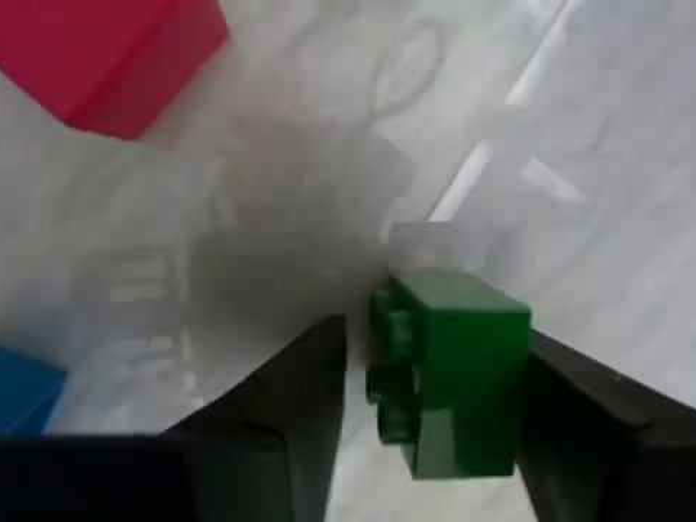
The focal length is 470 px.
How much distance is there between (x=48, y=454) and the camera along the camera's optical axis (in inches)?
1.38

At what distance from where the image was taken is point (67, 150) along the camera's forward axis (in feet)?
0.310

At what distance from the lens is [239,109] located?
0.319 feet

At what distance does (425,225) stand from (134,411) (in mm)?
77

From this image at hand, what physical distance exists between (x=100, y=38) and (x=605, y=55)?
10.2cm

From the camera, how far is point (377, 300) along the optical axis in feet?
0.322

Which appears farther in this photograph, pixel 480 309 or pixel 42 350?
pixel 42 350

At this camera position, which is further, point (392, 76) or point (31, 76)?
point (392, 76)

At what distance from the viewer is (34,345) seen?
10.0 centimetres

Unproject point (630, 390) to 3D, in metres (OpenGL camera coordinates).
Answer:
(0.042, -0.019, -0.067)

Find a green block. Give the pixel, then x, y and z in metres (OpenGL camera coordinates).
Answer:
[450,370], at (0.017, -0.018, -0.077)

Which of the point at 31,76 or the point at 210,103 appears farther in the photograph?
the point at 210,103

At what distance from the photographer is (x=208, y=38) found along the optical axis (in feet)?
0.284

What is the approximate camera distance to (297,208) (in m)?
0.102

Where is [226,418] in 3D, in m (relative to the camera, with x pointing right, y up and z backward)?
(-0.016, -0.020, -0.062)

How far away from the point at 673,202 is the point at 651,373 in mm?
45

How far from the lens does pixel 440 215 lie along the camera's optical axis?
10.6 cm
